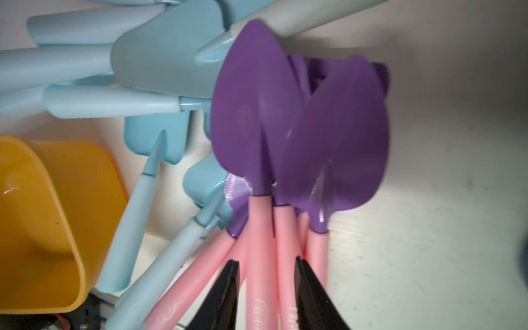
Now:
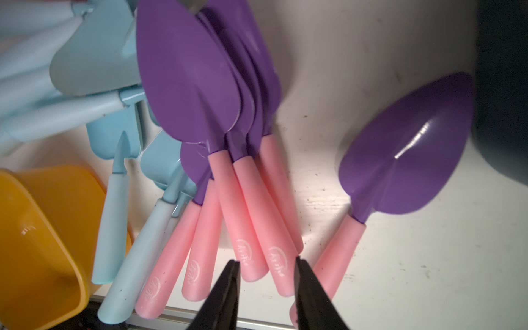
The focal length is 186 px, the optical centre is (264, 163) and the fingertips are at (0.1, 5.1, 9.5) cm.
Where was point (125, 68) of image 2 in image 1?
[195, 76]
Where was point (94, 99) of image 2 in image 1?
[151, 96]
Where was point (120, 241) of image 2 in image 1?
[135, 248]
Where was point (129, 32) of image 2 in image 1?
[213, 42]
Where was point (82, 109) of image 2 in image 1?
[135, 102]
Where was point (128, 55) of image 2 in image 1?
[202, 63]
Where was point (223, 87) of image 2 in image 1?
[289, 134]
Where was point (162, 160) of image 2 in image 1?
[204, 179]
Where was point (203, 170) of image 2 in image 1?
[244, 202]
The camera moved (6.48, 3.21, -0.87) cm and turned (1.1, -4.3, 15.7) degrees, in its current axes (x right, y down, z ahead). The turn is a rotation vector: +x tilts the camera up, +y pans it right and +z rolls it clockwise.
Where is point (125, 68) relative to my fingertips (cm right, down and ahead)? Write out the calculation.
Same point in image 1: (195, 76)
Lens distortion: small
Without the rotation = (195, 76) rotated by (-1.1, 4.3, -15.7) degrees = (191, 102)
Parallax in x = 191 - 125 = 66 px
Pixels from centre = 191 - 264 = -73 px
Depth = (focal length * move right - pixels from centre * move ahead) / parallax = (186 * 6.48 - (-73) * (-0.87)) / 66 = (1205.28 - 63.51) / 66 = 1141.77 / 66 = 17.3 cm
Right of the camera ~ -13.0 cm
Down from the camera ~ -8.3 cm
Offset = (right, down, depth) - fingertips = (-13.0, -8.3, 17.3) - (0.1, 5.1, 9.5) = (-13.1, -13.4, 7.8) cm
Would closing now pinch that exact spot? no
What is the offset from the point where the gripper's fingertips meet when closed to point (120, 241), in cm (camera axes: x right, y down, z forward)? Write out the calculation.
Same point in image 1: (135, 248)
Lens distortion: small
Without the rotation = (135, 248) rotated by (-1.1, 4.3, -15.7) degrees = (180, 278)
Parallax in x = 180 - 120 = 60 px
Pixels from centre = 180 - 264 = -84 px
Depth = (focal length * move right - pixels from centre * move ahead) / parallax = (186 * 6.48 - (-84) * (-0.87)) / 60 = (1205.28 - 73.08) / 60 = 1132.2 / 60 = 18.9 cm
Right of the camera ~ -14.7 cm
Down from the camera ~ 7.6 cm
Offset = (right, down, depth) - fingertips = (-14.7, 7.6, 18.9) - (0.1, 5.1, 9.5) = (-14.8, 2.5, 9.4) cm
Would closing now pinch that exact spot? no
